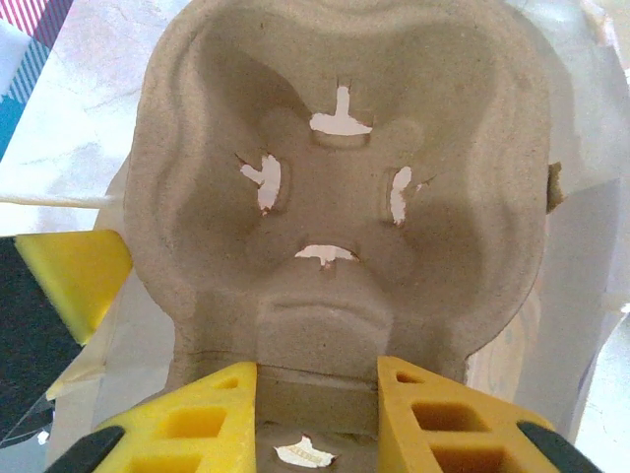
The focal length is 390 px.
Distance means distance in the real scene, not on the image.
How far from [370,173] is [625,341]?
1.021ft

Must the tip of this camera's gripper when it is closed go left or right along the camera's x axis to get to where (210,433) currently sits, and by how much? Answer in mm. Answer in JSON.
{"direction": "left", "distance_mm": 20}

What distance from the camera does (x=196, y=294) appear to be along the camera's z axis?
0.10 metres

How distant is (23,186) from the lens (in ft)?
1.60

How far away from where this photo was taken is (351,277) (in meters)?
0.11

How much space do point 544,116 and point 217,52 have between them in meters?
0.09

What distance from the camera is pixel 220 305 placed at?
0.313 feet

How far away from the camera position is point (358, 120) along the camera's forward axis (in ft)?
0.43

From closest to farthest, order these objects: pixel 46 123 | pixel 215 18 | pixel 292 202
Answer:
pixel 215 18, pixel 292 202, pixel 46 123

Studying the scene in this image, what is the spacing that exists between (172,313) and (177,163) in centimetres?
3.8

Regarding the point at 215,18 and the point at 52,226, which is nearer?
the point at 215,18

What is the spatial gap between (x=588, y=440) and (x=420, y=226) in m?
0.32

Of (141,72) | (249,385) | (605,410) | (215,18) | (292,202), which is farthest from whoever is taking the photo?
(141,72)

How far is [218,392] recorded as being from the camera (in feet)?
0.25

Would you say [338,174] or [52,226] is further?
[52,226]

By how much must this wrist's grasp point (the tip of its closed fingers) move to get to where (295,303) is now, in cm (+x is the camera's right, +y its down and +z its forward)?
(-0.5, -1.9, 0.2)

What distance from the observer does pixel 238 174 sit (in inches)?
4.65

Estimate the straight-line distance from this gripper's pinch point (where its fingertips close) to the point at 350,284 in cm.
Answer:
2.8

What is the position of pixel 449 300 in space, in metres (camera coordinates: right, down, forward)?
(0.036, 0.016, 0.100)

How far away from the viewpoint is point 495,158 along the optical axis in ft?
0.31

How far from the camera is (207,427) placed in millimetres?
72

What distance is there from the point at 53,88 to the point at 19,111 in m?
0.09

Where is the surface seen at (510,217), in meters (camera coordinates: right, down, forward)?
(0.048, -0.005, 0.093)

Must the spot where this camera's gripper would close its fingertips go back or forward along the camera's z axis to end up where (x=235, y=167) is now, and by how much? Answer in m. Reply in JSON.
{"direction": "forward", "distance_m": 0.024}

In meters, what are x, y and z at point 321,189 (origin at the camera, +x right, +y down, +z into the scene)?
(0.004, -0.017, 0.137)

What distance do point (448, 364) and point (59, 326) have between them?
0.333 ft

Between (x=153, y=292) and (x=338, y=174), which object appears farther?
(x=338, y=174)
